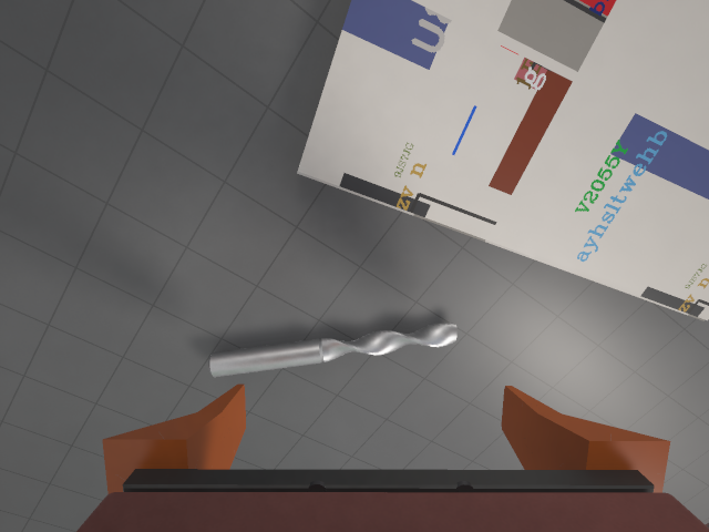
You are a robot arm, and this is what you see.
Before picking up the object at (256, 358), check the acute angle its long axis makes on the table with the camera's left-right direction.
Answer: 6 degrees
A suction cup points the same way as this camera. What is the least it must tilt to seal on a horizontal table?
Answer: 24 degrees
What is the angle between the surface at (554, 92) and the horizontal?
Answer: 0 degrees
